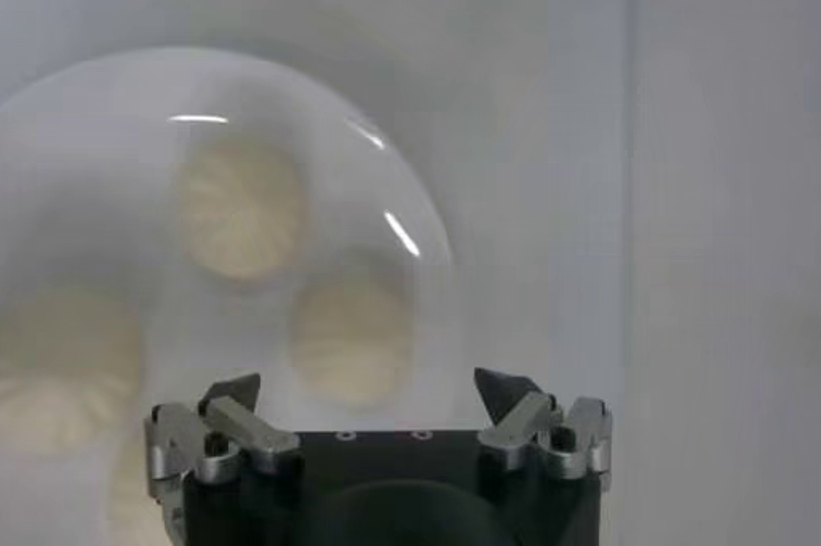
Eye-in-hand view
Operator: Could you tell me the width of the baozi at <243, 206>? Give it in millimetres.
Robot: About 74 millimetres
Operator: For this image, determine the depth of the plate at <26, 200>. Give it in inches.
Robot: About 10.6 inches
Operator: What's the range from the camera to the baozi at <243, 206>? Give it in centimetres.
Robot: About 31.6 centimetres
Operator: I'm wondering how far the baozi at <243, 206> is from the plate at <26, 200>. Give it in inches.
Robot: About 4.5 inches
